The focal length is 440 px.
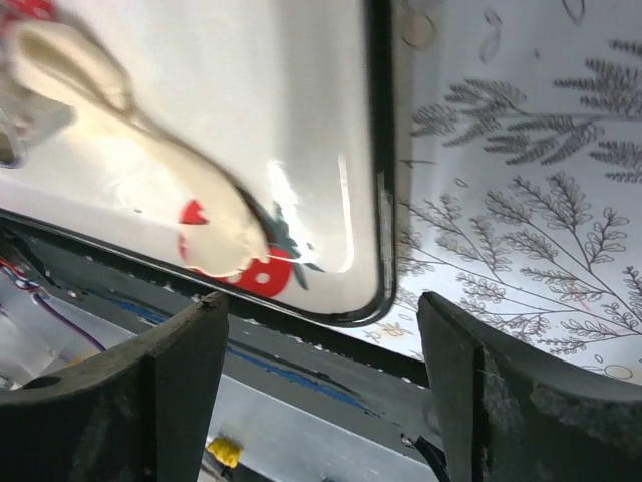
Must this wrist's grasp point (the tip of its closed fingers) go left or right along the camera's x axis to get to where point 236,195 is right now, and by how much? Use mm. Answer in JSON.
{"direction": "left", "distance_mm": 37}

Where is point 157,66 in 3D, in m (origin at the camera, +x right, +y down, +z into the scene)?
(-0.060, -0.064, 0.160)

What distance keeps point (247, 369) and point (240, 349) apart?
2.5 centimetres

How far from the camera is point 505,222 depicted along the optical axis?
0.141 metres

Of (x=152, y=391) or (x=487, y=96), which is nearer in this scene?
(x=152, y=391)

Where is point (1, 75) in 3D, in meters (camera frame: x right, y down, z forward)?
(-0.125, -0.065, 0.170)

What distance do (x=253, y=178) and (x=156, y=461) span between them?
11.7cm

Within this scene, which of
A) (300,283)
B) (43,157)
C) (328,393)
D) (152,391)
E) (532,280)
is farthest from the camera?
(328,393)

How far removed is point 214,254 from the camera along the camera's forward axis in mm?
227

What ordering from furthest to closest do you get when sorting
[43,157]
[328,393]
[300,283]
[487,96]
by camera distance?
[328,393] → [43,157] → [300,283] → [487,96]

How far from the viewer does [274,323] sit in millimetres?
280

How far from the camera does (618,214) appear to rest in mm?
121

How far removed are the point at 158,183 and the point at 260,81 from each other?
97 millimetres

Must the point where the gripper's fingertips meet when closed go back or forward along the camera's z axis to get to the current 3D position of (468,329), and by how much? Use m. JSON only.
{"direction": "back", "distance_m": 0.047}

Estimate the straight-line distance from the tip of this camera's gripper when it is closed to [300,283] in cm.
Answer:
6.5

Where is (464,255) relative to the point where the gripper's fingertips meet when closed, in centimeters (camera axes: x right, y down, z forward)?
(5.2, -1.5, 1.0)

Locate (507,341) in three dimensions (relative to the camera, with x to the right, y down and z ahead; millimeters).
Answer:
(41, 22, 95)

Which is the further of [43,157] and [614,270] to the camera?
[43,157]

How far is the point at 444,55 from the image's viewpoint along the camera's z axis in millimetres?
113

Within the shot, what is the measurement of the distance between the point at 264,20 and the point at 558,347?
0.527ft

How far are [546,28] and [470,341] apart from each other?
73mm

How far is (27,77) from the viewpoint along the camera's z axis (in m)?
0.168

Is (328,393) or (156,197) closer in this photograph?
(156,197)

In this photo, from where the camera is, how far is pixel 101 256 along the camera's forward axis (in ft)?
1.120

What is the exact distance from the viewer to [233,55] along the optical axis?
0.140 metres

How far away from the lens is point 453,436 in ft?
0.355

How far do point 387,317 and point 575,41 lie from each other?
0.473ft
